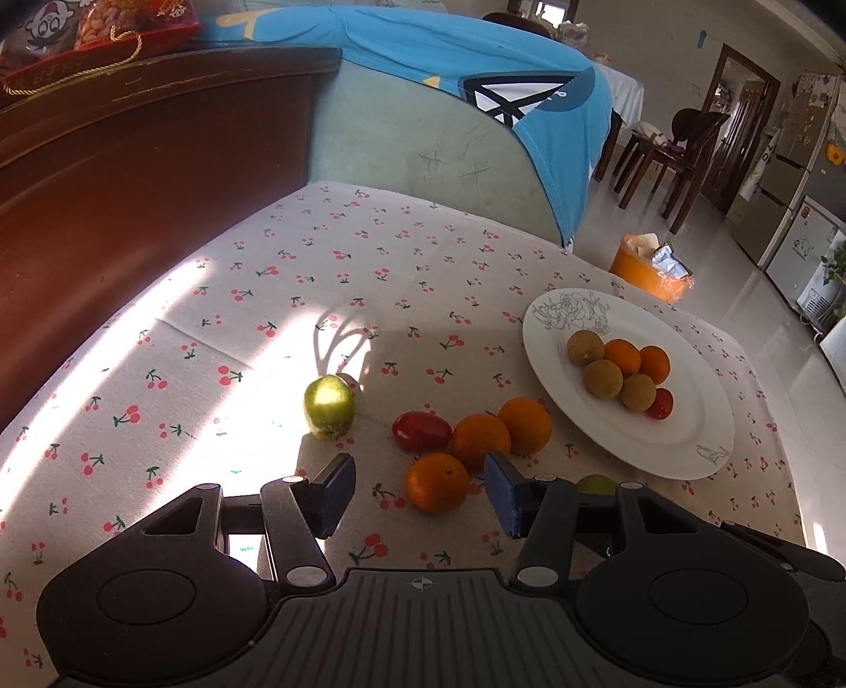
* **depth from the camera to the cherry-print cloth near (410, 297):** 31 centimeters
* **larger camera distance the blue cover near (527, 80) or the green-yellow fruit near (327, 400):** the blue cover
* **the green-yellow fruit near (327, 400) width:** 3 centimeters
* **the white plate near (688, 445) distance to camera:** 24 centimeters
